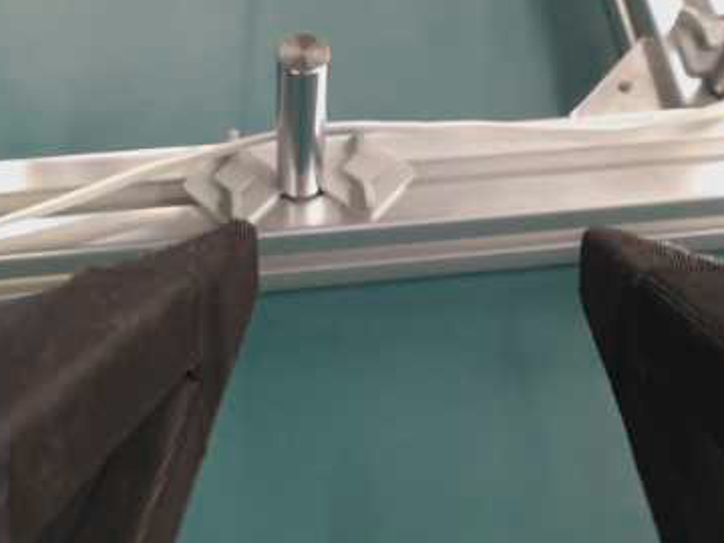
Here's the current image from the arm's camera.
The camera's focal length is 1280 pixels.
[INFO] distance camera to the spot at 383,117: 38.2 centimeters
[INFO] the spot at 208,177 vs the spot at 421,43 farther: the spot at 421,43
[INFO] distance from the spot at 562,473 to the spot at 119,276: 21.5 centimeters
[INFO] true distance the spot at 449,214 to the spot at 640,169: 5.7 centimeters
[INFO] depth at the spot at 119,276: 13.5 centimeters
